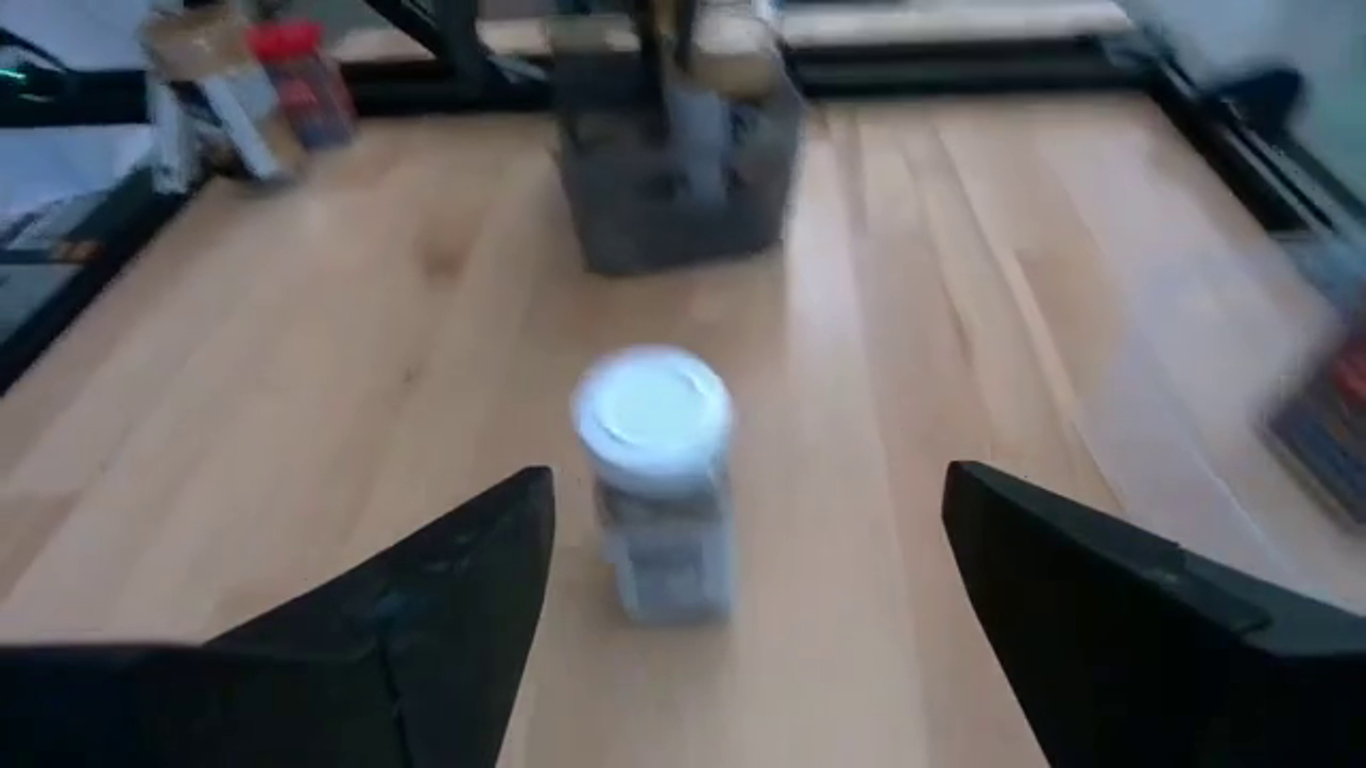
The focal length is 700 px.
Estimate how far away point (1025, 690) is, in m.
0.09
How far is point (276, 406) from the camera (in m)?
0.36
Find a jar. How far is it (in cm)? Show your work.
Position in the image: (660, 481)
Edge pixels: (594, 485), (728, 485)
Size in the image = 728 - 594 = 134 px
Actual size ~ 4.1 cm
Depth = focal length * actual size / size in the image = 700 * 4.1 / 134 = 21.4 cm
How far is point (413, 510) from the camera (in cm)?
31.4
